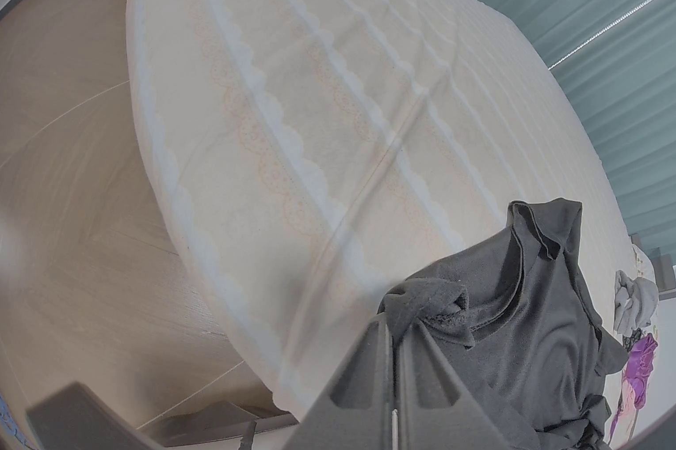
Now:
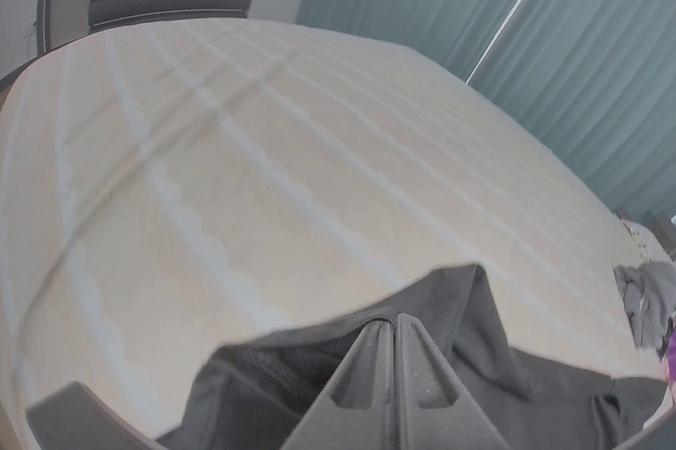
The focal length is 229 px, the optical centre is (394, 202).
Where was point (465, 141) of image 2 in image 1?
[557, 138]
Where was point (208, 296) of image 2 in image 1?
[482, 201]
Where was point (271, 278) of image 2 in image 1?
[501, 199]
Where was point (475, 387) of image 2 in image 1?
[557, 282]
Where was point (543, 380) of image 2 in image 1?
[577, 297]
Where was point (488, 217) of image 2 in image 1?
hidden
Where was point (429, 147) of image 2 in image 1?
[542, 139]
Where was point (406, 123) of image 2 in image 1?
[530, 114]
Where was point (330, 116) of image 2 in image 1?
[499, 97]
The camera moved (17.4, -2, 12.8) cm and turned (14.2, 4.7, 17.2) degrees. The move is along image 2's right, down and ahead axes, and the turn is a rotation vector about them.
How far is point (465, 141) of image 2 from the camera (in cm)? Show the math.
Same point in image 1: (557, 138)
Lens distortion: too large to triangulate
Depth ≈ 41.1 cm
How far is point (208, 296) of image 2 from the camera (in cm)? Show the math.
Same point in image 1: (482, 201)
Lens distortion: too large to triangulate
Depth ≈ 9.7 cm
